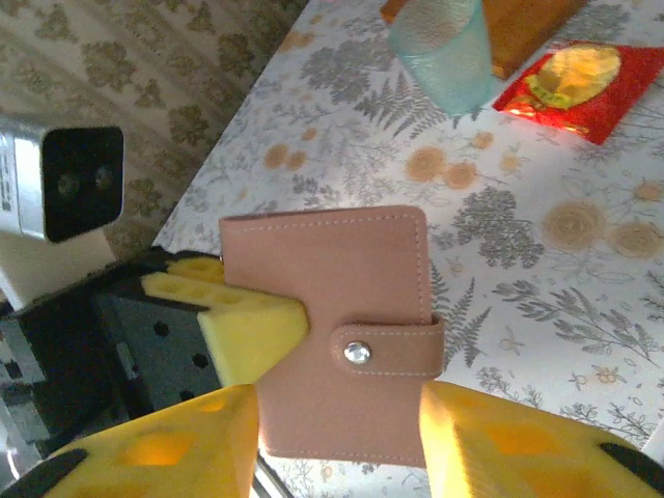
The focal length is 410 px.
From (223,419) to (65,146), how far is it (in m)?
0.12

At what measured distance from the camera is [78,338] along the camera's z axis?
0.472 feet

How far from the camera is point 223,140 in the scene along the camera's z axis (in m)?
0.62

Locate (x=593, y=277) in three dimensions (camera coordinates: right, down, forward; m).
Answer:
(0.185, 0.021, 0.286)

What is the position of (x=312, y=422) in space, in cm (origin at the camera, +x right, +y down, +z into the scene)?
(-0.9, 6.9, 16.0)

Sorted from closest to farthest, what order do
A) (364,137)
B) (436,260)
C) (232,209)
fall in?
(436,260) → (364,137) → (232,209)

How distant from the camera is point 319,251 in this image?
146 mm

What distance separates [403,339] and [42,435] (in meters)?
0.12

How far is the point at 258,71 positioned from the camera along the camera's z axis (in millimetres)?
701

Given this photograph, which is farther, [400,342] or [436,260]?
[436,260]

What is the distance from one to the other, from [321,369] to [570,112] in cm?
29.7

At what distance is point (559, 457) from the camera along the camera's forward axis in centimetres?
6.0

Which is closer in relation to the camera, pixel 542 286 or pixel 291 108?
pixel 542 286

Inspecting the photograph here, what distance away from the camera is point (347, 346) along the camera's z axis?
14.8cm

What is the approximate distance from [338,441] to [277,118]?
19.03 inches

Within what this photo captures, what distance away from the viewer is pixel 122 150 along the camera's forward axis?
16.9cm

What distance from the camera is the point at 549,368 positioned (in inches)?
11.03

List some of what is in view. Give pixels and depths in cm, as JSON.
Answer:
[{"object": "card holder", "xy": [332, 311], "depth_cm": 15.0}]
